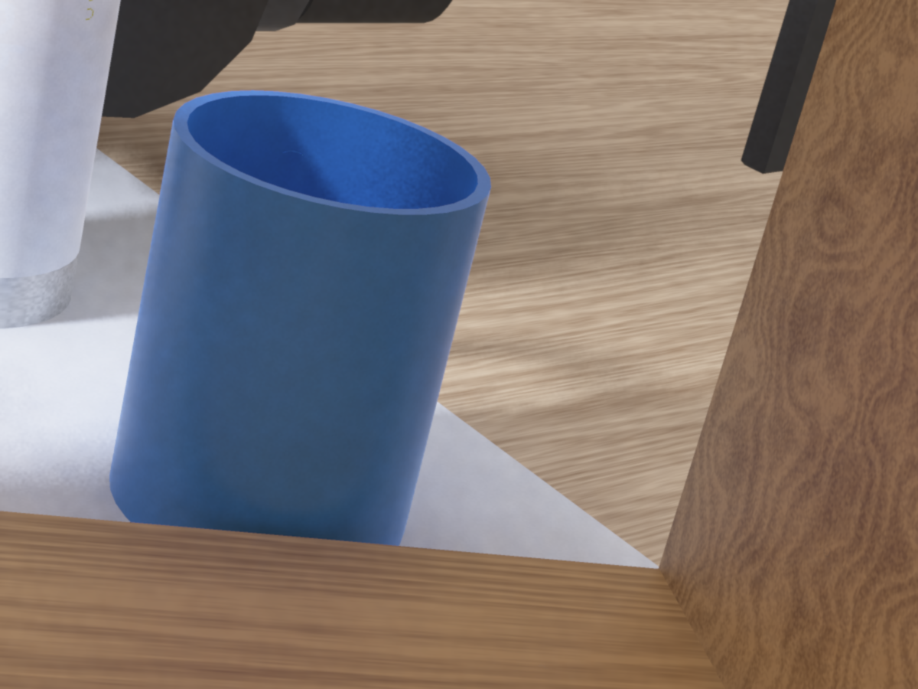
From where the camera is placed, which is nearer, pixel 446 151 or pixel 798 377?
pixel 798 377

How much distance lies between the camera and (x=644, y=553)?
0.497 metres

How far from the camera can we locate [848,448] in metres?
0.379

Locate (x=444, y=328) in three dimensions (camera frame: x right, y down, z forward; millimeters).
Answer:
(-3, -3, 441)

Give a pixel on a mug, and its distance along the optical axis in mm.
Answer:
(294, 318), 418 mm

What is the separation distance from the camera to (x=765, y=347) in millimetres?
419

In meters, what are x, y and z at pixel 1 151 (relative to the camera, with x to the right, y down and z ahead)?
(-0.116, -0.049, 0.503)

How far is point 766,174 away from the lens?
815mm

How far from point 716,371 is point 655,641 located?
7.72 inches

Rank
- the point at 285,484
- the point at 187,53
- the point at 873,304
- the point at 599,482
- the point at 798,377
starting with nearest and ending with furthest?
1. the point at 873,304
2. the point at 798,377
3. the point at 285,484
4. the point at 599,482
5. the point at 187,53

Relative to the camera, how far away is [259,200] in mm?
410

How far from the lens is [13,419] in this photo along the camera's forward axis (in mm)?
483

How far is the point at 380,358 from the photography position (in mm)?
428

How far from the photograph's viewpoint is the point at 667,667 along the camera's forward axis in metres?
0.421

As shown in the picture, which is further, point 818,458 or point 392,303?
point 392,303

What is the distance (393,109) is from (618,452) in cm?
27.3

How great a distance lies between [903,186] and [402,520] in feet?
0.502

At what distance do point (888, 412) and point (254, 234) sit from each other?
0.135 meters
